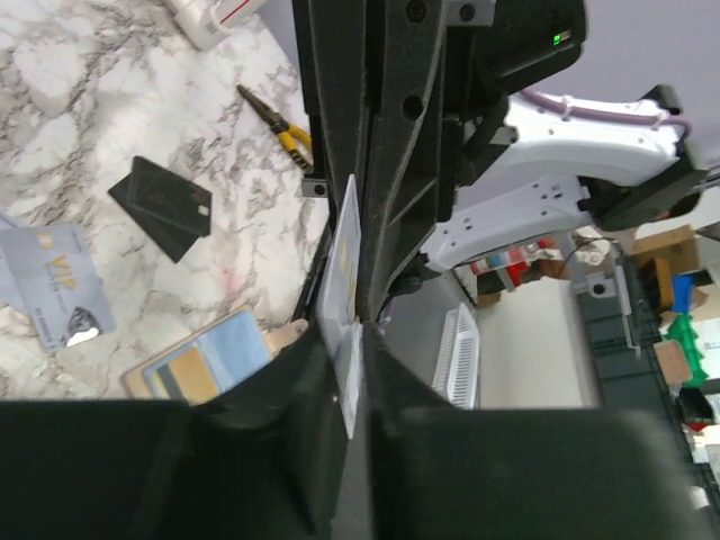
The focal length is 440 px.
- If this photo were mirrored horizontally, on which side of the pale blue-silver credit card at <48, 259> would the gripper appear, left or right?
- left
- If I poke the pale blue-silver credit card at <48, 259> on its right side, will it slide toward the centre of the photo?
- no
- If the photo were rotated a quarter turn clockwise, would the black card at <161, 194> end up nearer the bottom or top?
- top
